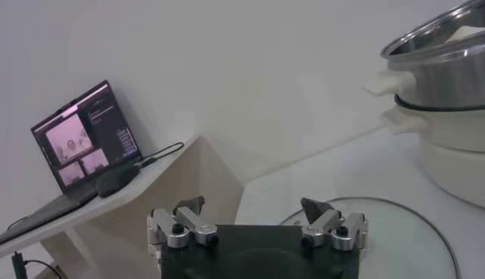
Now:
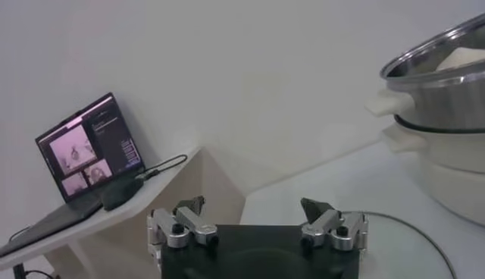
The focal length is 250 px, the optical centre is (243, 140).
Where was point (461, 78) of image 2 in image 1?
[465, 51]
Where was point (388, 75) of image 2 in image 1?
[390, 54]
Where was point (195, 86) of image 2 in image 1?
[191, 72]
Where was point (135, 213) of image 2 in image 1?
[131, 198]
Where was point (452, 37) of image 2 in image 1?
[457, 16]
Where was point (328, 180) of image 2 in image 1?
[327, 167]
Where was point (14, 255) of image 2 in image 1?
[12, 242]
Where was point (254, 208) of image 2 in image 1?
[252, 196]
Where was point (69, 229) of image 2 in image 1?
[65, 216]
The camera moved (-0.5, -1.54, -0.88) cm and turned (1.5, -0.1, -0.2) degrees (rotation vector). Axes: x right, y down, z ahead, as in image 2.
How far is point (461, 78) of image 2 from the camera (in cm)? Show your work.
In image 1: (465, 51)
Lens distortion: small
Corrected for the turn = (465, 51) rotated by (-1.5, 0.1, 0.2) degrees = (464, 59)
Disparity in y = 59 - 78 = -19 px
Pixels from centre = 59 - 140 = -81 px
Depth = (focal length · move down - pixels from centre · move ahead) / disparity = (250 · (-1.54) - (-81) · (-0.88)) / (-19) = (-385 - 71.28) / (-19) = -456.28 / (-19) = 24.0 cm
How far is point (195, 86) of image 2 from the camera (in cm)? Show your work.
In image 1: (191, 72)
Lens distortion: small
Corrected for the turn = (191, 72) rotated by (-1.5, 0.1, 0.2) degrees = (192, 79)
Disparity in y = 79 - 86 = -7 px, too small to triangulate
Depth by eye ≈ 69.1 cm
